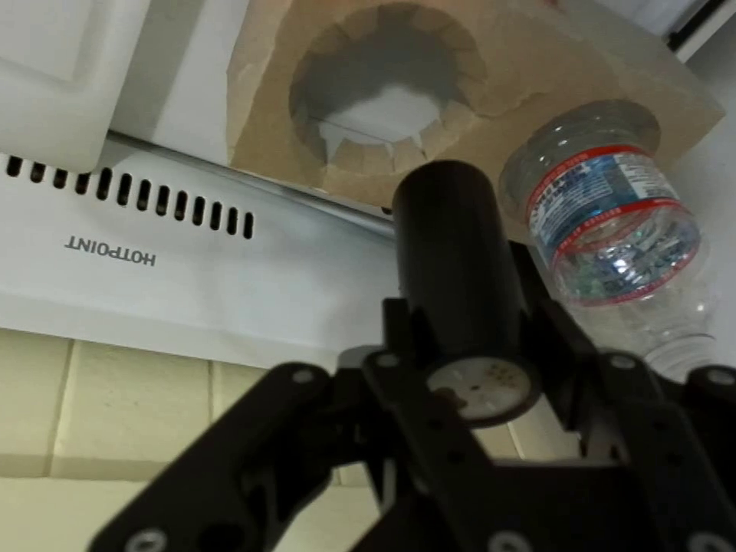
Planning a pinch grasp: is the black cylinder seen at column 458, row 277 narrower than the 2 cm finger gap?

No

